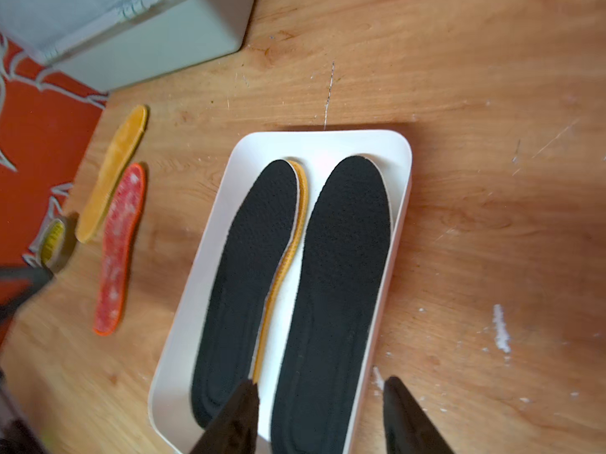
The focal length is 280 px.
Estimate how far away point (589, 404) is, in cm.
15.8
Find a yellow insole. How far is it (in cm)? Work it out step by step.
Location: (125, 139)
Opposite edges: (78, 240), (142, 105)
Size in the image = √((142 − 78)² + (240 − 105)²) = 149 px
True size ≈ 24.3 cm
Distance = focal length × true size / size in the image = 280 × 24.3 / 149 = 45.7 cm
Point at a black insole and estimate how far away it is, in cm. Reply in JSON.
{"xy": [348, 235], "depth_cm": 23.1}
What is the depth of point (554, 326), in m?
0.174
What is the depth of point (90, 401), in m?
0.360
